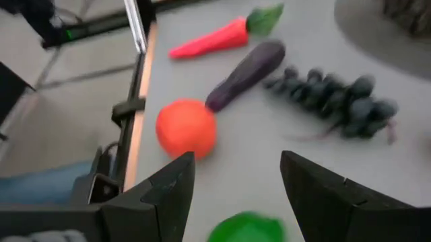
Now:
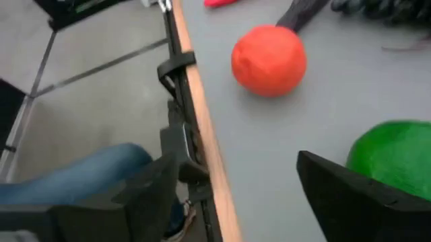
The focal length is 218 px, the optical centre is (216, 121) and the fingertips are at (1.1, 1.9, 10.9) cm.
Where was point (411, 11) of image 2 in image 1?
[316, 106]
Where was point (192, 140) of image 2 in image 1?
[102, 190]
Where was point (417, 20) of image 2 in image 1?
[321, 113]
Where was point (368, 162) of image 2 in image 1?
out of view
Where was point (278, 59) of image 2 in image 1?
[184, 133]
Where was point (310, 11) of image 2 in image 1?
[241, 86]
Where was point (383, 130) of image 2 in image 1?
[230, 222]
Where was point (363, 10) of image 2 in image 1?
[289, 93]
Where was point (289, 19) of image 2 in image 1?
[221, 90]
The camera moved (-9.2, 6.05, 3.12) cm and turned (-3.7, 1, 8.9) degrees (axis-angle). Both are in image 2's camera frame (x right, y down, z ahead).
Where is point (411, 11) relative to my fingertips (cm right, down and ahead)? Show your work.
Match in image 1: (316, 106)
Lens distortion: small
Corrected for the turn = (316, 106) rotated by (3.7, -1, -8.9) degrees = (308, 77)
Shift in x = 308 − 411 = -103 px
Pixels from centre = 308 − 216 = 92 px
Depth = (focal length × move right − pixels from centre × move ahead) ÷ shift = (218 × (-9.2) − 92 × 3.12) ÷ (-103) = (-2005.6 − 287.04) ÷ (-103) = -2292.64 ÷ (-103) = 22.3 cm
Right of the camera ≈ 20.1 cm
Down from the camera ≈ -11.4 cm
Offset = (right, down, depth) − fingertips = (20.1, -11.4, 22.3) − (1.1, 1.9, 10.9) = (19.0, -13.3, 11.4) cm
Between the fingers? no
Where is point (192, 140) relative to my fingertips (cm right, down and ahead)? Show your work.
Match in image 1: (102, 190)
Lens distortion: small
Corrected for the turn = (102, 190) rotated by (3.7, -1, -8.9) degrees = (110, 192)
Shift in x = 110 − 192 = -82 px
Pixels from centre = 110 − 216 = -106 px
Depth = (focal length × move right − pixels from centre × move ahead) ÷ shift = (218 × (-9.2) − (-106) × 3.12) ÷ (-82) = (-2005.6 − (-330.72)) ÷ (-82) = -1674.88 ÷ (-82) = 20.4 cm
Right of the camera = (x − centre x) × depth ÷ focal length = (192 − 216) × 20.4 ÷ 218 = -2.2 cm
Down from the camera = (y − centre y) × depth ÷ focal length = (140 − 121) × 20.4 ÷ 218 = 1.8 cm
Offset = (right, down, depth) − fingertips = (-2.2, 1.8, 20.4) − (1.1, 1.9, 10.9) = (-3.3, -0.1, 9.5) cm
Between the fingers? no
